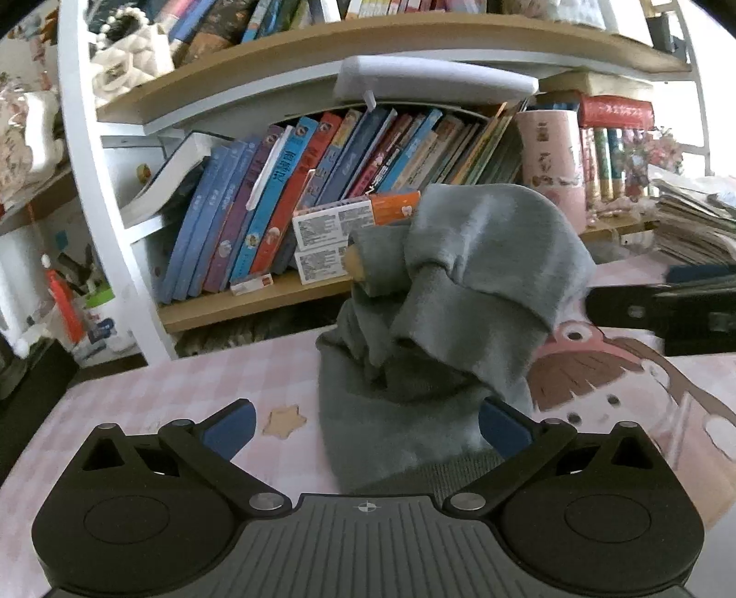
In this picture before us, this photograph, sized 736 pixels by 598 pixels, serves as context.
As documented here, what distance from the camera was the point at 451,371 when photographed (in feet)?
0.689

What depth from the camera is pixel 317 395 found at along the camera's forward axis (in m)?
0.267

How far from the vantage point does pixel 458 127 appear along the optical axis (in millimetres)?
386

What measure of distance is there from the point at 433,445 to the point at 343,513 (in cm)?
12.6

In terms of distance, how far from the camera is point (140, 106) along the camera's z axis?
279 mm

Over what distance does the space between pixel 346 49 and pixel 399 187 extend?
7.47 inches

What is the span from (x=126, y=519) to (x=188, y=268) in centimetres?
42.8

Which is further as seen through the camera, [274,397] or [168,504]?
[274,397]

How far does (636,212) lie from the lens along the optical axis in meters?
0.370

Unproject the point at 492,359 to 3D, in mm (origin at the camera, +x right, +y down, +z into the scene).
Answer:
(72, 23, 190)

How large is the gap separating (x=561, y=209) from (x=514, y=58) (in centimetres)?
24.9

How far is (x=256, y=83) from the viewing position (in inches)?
13.97

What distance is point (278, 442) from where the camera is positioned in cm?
22.8

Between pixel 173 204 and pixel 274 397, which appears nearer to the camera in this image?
pixel 274 397

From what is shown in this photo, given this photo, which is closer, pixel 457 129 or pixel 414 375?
pixel 414 375

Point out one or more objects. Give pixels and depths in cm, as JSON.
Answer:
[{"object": "pink checked table mat", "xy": [184, 396], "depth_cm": 29.8}, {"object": "crumpled grey sweatshirt", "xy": [442, 322], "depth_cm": 19.6}, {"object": "white bookshelf", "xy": [307, 290], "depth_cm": 37.6}]

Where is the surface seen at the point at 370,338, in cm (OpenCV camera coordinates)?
(0.2, 1.4, 24.0)

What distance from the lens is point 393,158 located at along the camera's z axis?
14.94 inches
